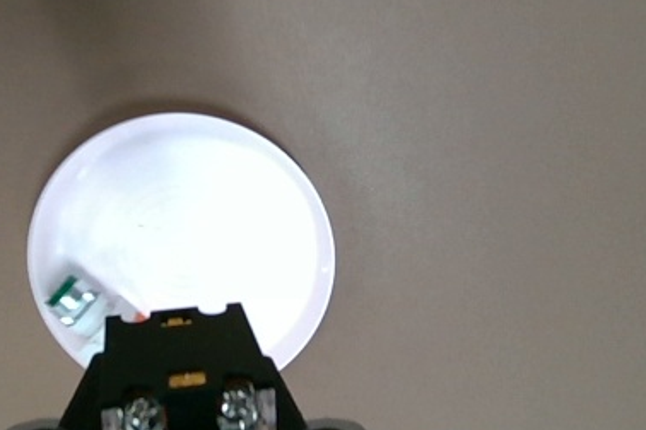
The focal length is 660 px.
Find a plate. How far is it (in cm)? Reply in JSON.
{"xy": [170, 212], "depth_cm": 40.8}
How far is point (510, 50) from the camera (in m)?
0.388
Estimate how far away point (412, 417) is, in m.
0.437
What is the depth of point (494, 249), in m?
0.413
